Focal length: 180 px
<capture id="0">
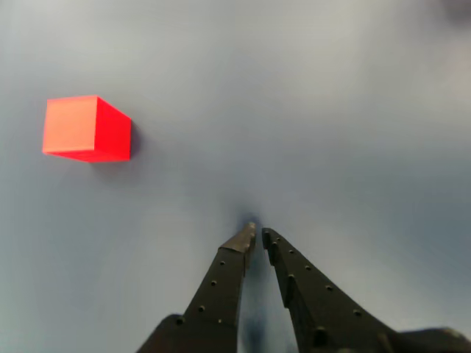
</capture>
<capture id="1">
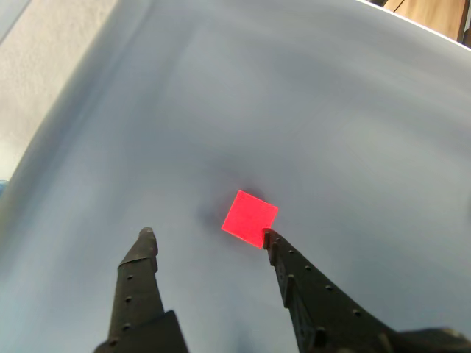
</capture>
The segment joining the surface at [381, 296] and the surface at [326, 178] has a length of 4.4 inches.
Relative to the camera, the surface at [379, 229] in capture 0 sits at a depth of 5.2 inches.
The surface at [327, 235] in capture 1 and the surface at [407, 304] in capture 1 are 3.6 inches apart.
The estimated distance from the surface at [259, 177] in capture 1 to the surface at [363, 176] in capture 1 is 3.8 inches.
